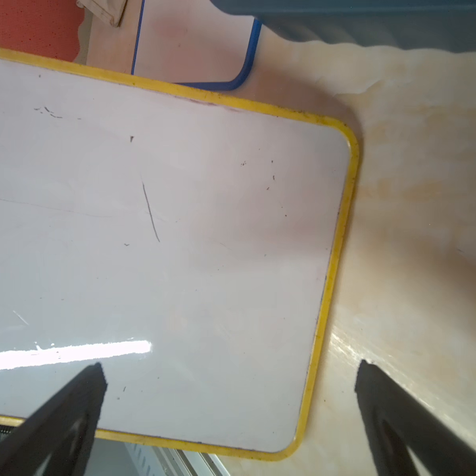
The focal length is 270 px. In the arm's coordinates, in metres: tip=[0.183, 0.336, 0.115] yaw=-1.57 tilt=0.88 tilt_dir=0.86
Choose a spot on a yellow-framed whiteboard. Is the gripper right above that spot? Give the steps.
Yellow-framed whiteboard: at (93, 226)
Spot straight below the gripper: (336, 327)
Offset right in the image ~ -0.101 m
Offset up in the image ~ 0.059 m
Image right, in the arm's axes = (cos(yaw), sin(yaw)) = (cos(-1.57), sin(-1.57)) = (0.001, -1.000)
Image up, in the arm's axes = (-sin(yaw), cos(yaw)) = (1.000, 0.001)
Move = offset right * image right + offset up * image up = -0.101 * (0.001, -1.000) + 0.059 * (1.000, 0.001) = (0.059, 0.101) m
Goal = tip + move = (0.183, 0.336) + (0.059, 0.101) = (0.242, 0.437) m
Length of the move = sqrt(0.059**2 + 0.101**2) = 0.117 m
Lined up (within 0.02 m)? 0.117 >= 0.02, so no
